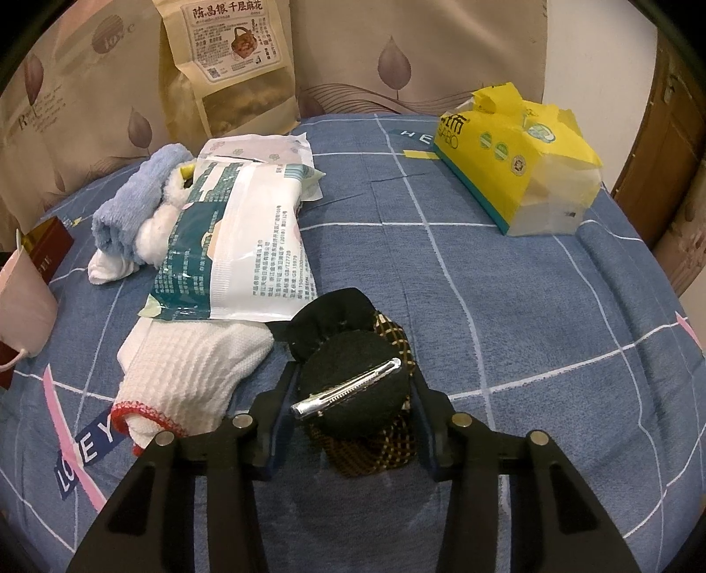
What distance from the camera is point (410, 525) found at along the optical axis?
0.260 feet

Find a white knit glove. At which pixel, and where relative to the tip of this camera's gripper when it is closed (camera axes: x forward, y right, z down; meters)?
(185, 374), offset (-0.038, -0.068, -0.006)

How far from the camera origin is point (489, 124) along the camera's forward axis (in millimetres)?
167

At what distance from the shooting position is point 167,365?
88mm

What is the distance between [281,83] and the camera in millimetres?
262

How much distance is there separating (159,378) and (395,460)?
0.10 metres

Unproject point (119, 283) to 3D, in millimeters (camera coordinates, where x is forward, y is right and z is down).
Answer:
(164, -192, -13)

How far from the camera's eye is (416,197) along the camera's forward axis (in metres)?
0.21

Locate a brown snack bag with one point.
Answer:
(229, 66)

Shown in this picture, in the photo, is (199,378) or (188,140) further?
(188,140)

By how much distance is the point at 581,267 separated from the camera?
0.536 ft

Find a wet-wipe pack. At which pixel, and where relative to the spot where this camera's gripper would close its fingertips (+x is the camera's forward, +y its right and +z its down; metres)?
[238, 238], offset (-0.011, -0.054, -0.065)

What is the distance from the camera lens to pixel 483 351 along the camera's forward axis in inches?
4.98

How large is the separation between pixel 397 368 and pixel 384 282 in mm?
68

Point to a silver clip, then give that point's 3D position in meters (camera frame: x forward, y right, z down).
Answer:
(353, 388), at (0.095, 0.001, 0.032)

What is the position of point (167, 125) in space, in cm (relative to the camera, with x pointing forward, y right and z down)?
(20.2, -20.2, -19.1)

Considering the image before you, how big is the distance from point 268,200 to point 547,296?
18.2 cm

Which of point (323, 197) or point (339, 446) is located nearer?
point (339, 446)

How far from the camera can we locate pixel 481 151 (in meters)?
0.18

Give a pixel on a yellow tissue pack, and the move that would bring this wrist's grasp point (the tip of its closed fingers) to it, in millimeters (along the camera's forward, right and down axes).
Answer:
(516, 163), offset (20, 116, -132)

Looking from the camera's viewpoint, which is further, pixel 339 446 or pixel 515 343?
pixel 515 343

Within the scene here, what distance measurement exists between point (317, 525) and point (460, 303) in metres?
0.13
